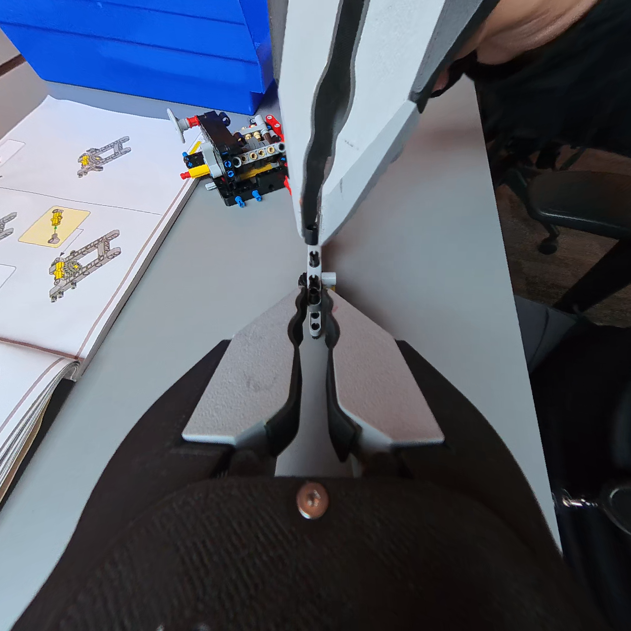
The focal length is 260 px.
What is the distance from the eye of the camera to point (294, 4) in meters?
0.102

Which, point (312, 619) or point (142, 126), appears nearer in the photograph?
point (312, 619)

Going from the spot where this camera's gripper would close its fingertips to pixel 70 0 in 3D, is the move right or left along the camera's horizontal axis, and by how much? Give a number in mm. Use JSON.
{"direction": "left", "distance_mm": 224}

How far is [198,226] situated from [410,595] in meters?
0.244

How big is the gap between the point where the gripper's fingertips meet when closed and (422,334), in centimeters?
8.8

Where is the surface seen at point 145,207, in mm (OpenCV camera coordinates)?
(-144, -91, 223)

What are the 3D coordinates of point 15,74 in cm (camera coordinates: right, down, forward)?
(-36.3, -29.1, 32.0)

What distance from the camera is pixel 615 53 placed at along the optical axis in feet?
0.499

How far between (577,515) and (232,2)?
0.472 metres

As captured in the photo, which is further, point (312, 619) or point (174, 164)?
point (174, 164)

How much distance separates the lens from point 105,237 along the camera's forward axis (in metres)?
0.207

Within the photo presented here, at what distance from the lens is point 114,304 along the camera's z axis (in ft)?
0.594

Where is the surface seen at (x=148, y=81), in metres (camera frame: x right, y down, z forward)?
(-0.185, -0.259, 0.293)

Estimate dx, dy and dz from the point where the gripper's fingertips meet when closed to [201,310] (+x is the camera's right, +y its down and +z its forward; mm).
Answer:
(-80, 11, 34)

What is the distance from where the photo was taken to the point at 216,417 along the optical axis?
6.9cm

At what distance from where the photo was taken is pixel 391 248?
0.728 ft

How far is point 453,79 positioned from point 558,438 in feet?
0.896

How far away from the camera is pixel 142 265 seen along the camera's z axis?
0.198 meters

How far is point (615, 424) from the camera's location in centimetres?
18.5

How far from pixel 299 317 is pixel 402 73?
93 millimetres

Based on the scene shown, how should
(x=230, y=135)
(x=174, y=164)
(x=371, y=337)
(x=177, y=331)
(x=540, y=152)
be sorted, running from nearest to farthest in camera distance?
(x=371, y=337), (x=177, y=331), (x=230, y=135), (x=174, y=164), (x=540, y=152)

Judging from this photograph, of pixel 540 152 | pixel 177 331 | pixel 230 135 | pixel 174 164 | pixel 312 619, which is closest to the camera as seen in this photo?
pixel 312 619

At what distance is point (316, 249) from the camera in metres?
0.145

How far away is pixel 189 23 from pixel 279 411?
0.351m

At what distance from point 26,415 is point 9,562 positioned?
0.211 feet

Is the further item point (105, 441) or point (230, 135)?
point (230, 135)

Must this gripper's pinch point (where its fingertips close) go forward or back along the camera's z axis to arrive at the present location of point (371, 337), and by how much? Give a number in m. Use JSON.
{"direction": "back", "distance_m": 0.055}
